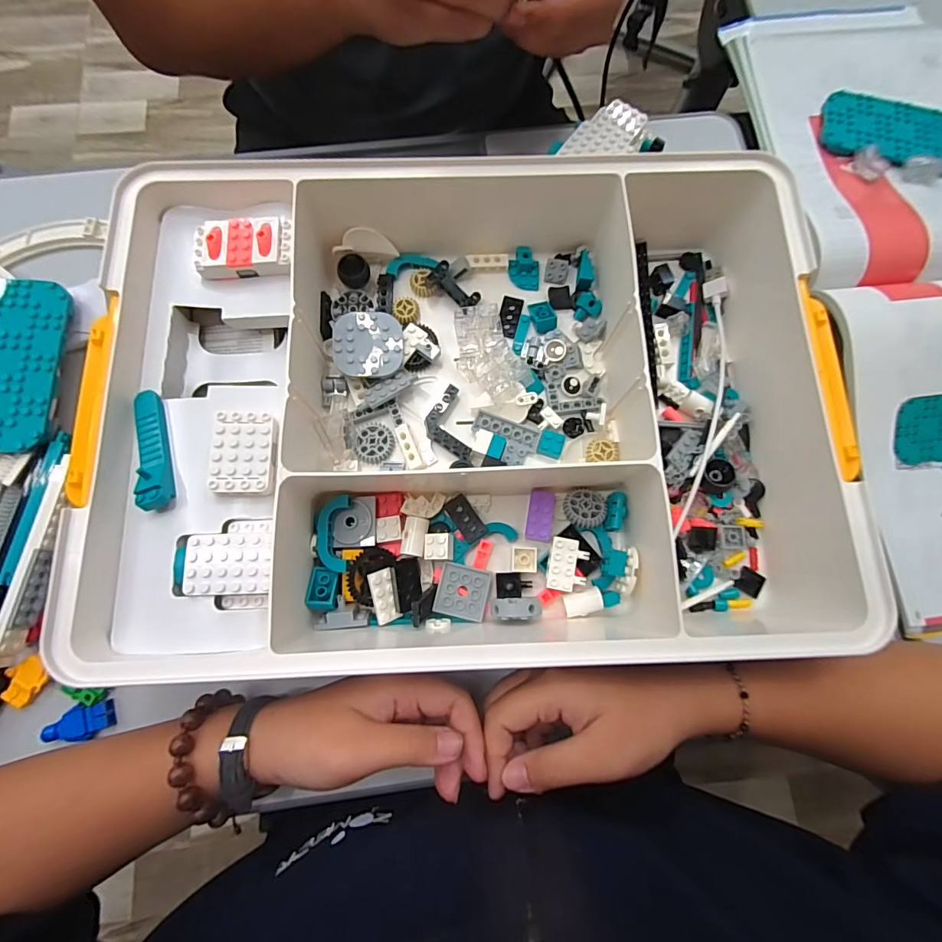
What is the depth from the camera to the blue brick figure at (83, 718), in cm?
27.7
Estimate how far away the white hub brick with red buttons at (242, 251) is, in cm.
28.6
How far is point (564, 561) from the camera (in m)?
0.277
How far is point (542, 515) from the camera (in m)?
0.293
